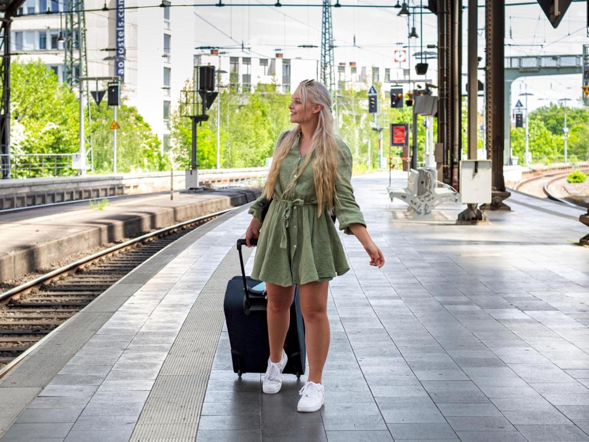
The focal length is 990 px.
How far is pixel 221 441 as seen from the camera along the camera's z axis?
15.9 ft

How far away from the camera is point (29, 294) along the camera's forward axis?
13.2 meters

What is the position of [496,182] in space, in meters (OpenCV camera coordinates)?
(5.29, -1.02, 26.07)

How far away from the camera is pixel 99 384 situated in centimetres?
603

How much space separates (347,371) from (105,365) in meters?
1.61

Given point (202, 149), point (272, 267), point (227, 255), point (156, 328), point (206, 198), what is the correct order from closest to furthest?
point (272, 267) < point (156, 328) < point (227, 255) < point (206, 198) < point (202, 149)

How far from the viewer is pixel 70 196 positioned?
123ft

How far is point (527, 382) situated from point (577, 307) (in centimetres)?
341

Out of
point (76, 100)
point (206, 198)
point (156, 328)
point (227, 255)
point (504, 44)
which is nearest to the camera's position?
point (156, 328)

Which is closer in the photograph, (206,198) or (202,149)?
(206,198)

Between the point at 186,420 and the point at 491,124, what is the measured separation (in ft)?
65.5

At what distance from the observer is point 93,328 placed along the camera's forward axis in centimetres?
819

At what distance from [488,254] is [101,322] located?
7.36 meters

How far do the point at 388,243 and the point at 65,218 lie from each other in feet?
33.1

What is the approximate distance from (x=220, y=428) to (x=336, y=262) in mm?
1094

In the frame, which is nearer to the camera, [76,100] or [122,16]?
[76,100]

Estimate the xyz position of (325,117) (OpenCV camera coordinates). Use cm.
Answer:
(17, -57, 542)

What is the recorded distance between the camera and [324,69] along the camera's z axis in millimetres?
65467

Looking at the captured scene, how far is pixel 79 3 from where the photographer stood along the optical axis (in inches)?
1986

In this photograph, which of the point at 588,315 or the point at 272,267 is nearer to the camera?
the point at 272,267

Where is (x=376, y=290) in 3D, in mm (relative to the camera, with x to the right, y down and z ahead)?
(870, 743, 10572)

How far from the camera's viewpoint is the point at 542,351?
7.16 metres

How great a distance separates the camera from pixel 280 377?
5900 millimetres
